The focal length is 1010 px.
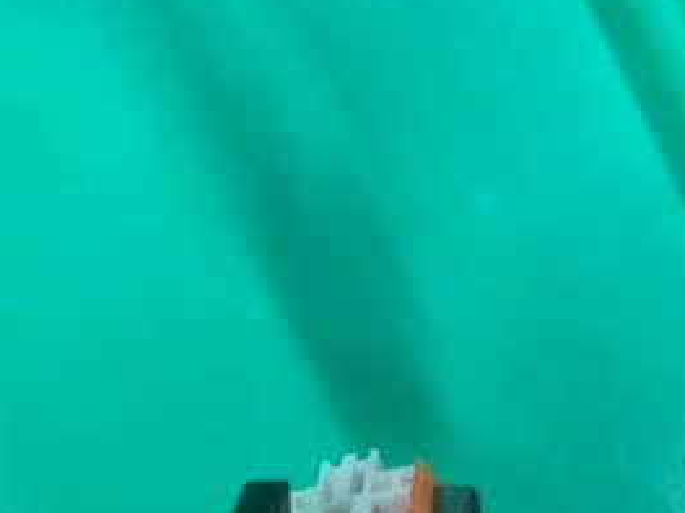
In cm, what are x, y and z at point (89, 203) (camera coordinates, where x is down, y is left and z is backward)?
(-1.4, 6.4, -26.1)

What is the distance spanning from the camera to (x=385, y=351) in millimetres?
247

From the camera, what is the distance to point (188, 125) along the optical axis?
0.247m

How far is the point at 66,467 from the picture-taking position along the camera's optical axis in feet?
0.943

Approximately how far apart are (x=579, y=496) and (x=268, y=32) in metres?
0.133

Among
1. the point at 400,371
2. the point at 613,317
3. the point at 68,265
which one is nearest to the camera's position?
the point at 613,317

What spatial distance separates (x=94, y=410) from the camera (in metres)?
0.279

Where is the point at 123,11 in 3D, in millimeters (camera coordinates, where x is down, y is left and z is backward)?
(-59, 52, -244)

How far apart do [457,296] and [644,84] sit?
0.217ft

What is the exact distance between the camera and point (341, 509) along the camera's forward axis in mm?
166

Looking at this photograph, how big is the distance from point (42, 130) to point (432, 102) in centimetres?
10.2

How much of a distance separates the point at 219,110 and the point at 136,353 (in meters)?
0.070

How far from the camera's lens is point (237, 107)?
0.792 feet

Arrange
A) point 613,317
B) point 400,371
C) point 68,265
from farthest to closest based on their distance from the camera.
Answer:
1. point 68,265
2. point 400,371
3. point 613,317

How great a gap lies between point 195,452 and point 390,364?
0.062 meters

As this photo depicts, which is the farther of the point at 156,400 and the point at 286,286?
the point at 156,400

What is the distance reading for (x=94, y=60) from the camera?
9.83 inches

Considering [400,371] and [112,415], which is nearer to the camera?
[400,371]

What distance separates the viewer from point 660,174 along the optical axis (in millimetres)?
215

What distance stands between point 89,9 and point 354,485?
13.9 cm

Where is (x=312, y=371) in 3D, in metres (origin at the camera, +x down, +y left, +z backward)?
(0.029, 0.007, -0.255)

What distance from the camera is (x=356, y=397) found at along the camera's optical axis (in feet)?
0.829

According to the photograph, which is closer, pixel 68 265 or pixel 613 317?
pixel 613 317
